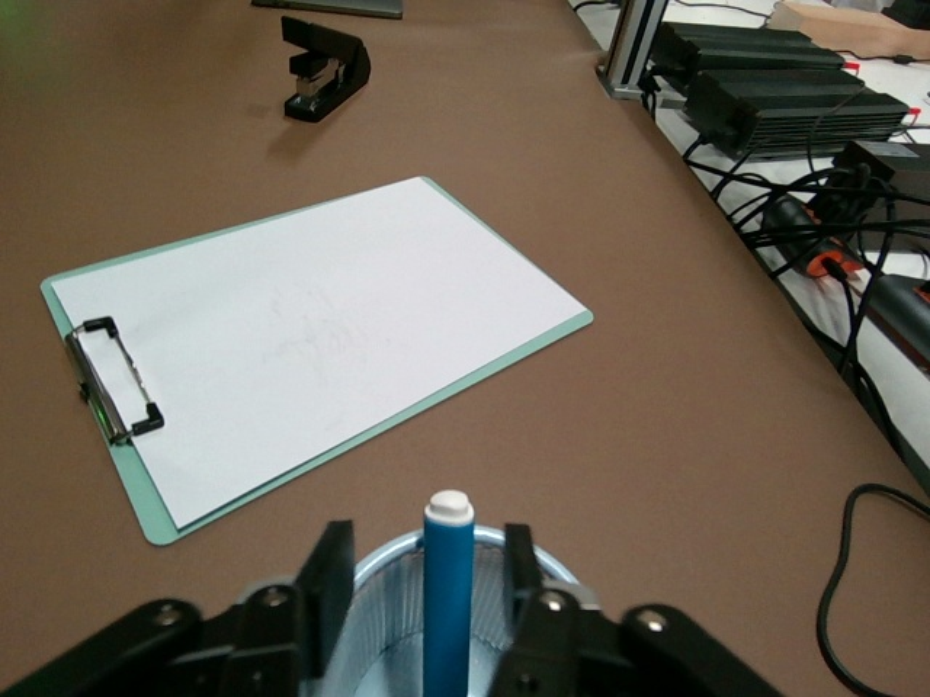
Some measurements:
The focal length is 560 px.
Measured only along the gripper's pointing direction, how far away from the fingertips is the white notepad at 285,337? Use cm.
~20.2 centimeters
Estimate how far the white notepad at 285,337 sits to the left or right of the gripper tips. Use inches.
left 4.1 inches
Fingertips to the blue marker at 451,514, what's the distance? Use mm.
~15 millimeters
